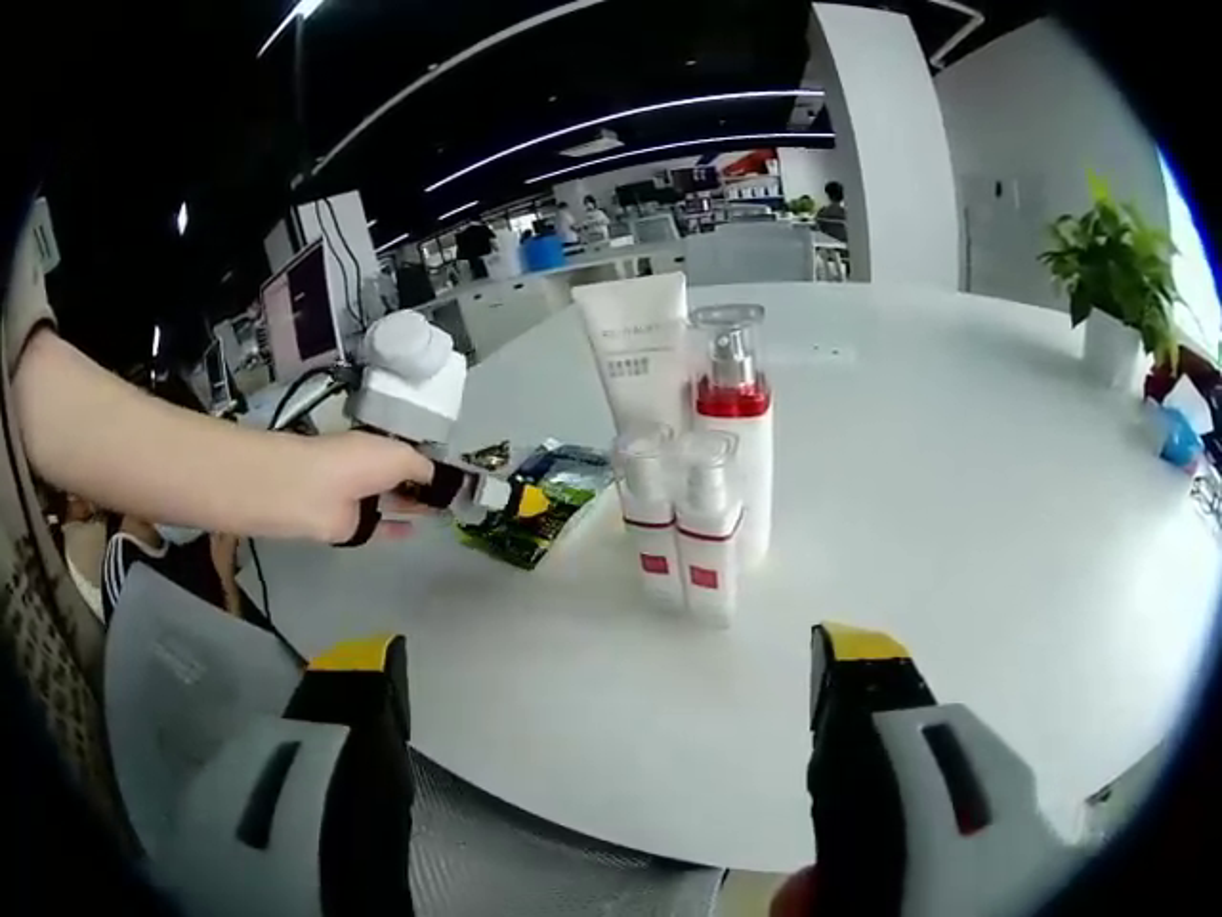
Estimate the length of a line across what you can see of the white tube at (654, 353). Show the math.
Real size ≈ 4.8 cm
Edges: (596, 359), (686, 350)
Size in pixels = sqrt((686 - 596)^2 + (359 - 350)^2) = 90 px
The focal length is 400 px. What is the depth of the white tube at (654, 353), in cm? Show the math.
Depth = focal length * real size / size in pixels = 400 * 4.8 / 90 = 21.3 cm
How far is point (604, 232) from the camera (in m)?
4.507
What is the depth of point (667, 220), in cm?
291.2
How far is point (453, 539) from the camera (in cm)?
34.2
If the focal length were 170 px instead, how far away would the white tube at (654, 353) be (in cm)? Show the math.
Depth = focal length * real size / size in pixels = 170 * 4.8 / 90 = 9.1 cm
